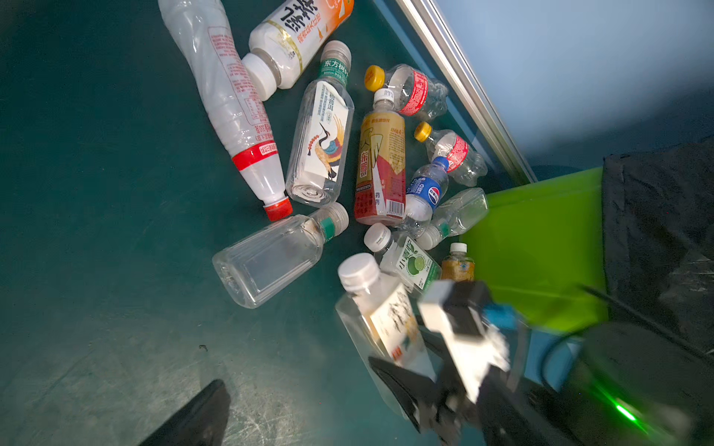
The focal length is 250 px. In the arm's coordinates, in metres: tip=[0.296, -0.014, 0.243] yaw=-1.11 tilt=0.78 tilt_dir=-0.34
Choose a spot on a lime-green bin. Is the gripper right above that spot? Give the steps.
Lime-green bin: at (541, 239)
Where the gripper would land: (239, 302)
Error right in the image ~ 0.430 m
Error up in the image ~ 0.062 m
Image right, in the arm's axes = (cos(yaw), sin(yaw)) = (cos(-1.11), sin(-1.11)) = (0.445, -0.896)
Image up, in the arm's axes = (-sin(yaw), cos(yaw)) = (0.896, 0.445)
Move = error right * image right + error up * image up = 0.430 * (0.445, -0.896) + 0.062 * (0.896, 0.445) = (0.247, -0.358) m
New position = tip + move = (0.296, -0.014) + (0.247, -0.358) = (0.543, -0.372) m
Length of the move = sqrt(0.247**2 + (-0.358)**2) = 0.435 m
Lined up (within 0.02 m)? 0.435 >= 0.02, so no
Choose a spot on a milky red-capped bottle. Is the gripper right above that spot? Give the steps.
Milky red-capped bottle: at (231, 115)
Where the gripper would land: (239, 302)
Error right in the image ~ -0.010 m
Error up in the image ~ 0.168 m
Image right, in the arm's axes = (cos(yaw), sin(yaw)) = (cos(-1.11), sin(-1.11)) = (0.445, -0.896)
Image up, in the arm's axes = (-sin(yaw), cos(yaw)) = (0.896, 0.445)
Move = error right * image right + error up * image up = -0.010 * (0.445, -0.896) + 0.168 * (0.896, 0.445) = (0.146, 0.084) m
New position = tip + move = (0.296, -0.014) + (0.146, 0.084) = (0.442, 0.070) m
Length of the move = sqrt(0.146**2 + 0.084**2) = 0.168 m
Lined up (within 0.02 m)? 0.168 >= 0.02, so no
